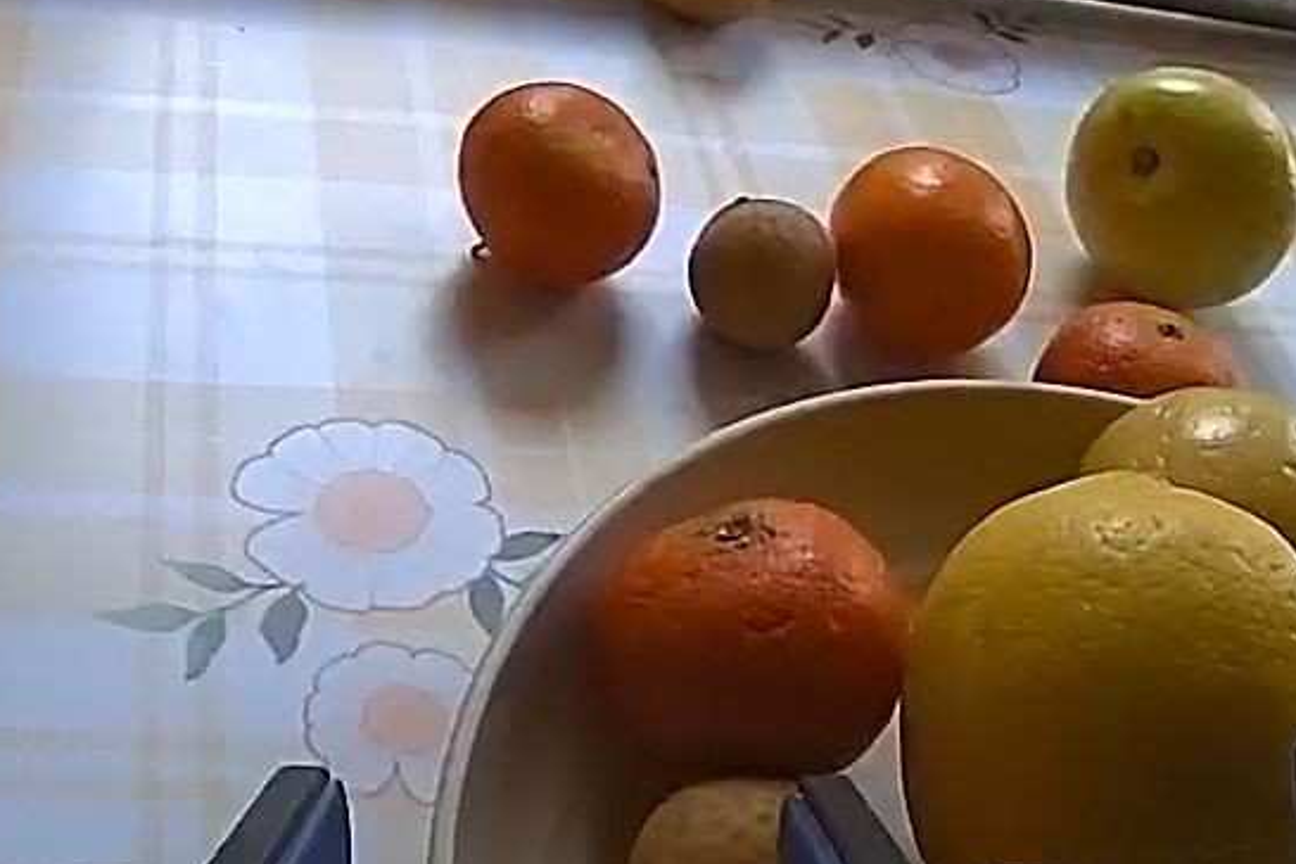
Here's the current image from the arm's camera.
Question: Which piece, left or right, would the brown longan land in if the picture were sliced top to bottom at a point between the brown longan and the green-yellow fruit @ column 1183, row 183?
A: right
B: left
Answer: B

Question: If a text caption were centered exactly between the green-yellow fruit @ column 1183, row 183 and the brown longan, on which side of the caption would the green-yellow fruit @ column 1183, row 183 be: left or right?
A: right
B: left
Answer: A

